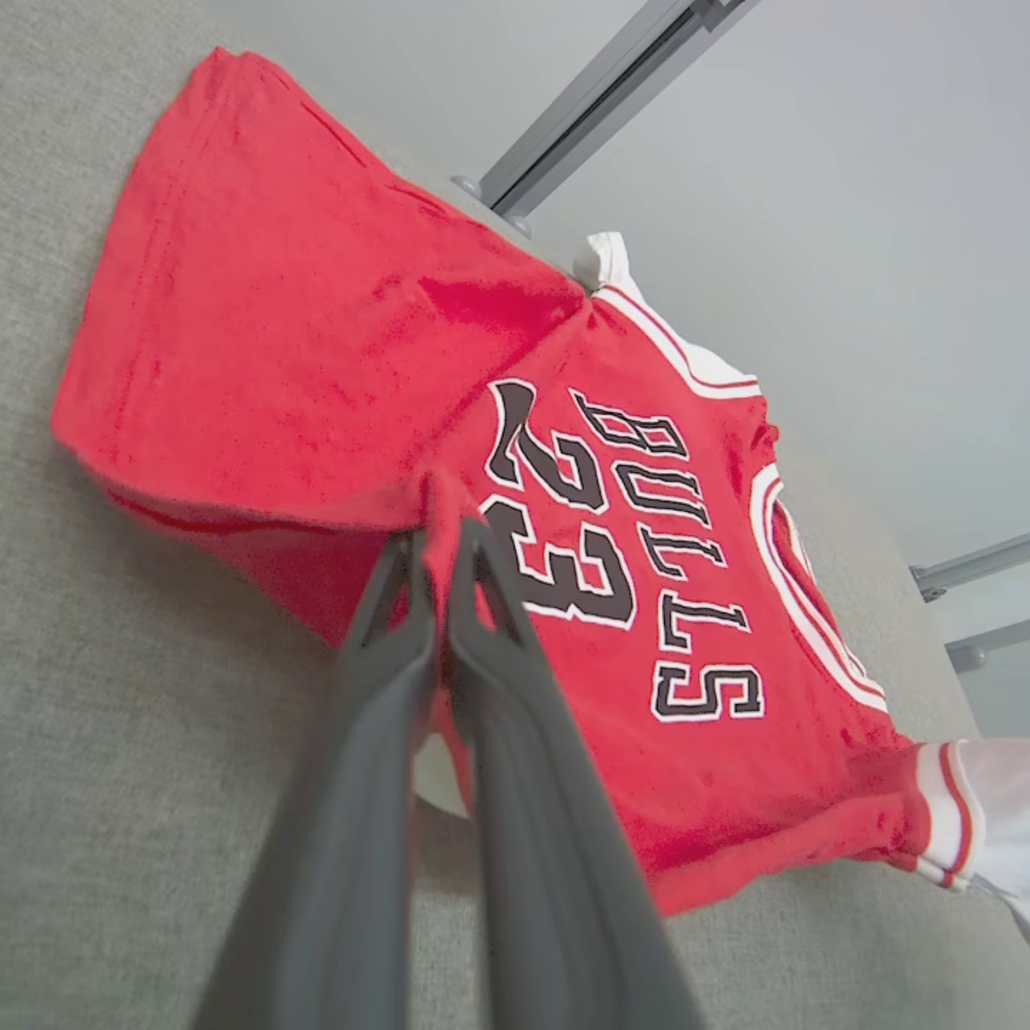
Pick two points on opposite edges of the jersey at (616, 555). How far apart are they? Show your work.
True span ≈ 37.1 cm
Endpoints: (126, 189), (989, 834)
Span in the image = √((989 − 126)² + (834 − 189)²) = 1077 px
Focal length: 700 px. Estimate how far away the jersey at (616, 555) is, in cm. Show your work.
Distance from the camera = focal length × true span ÷ span in the image = 700 × 37.1 ÷ 1077 = 24.1 cm
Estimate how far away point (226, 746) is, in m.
0.16
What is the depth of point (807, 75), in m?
0.59
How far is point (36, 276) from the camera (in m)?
0.18
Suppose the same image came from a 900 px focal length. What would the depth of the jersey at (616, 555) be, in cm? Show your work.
Distance from the camera = focal length × true span ÷ span in the image = 900 × 37.1 ÷ 1077 = 31.0 cm
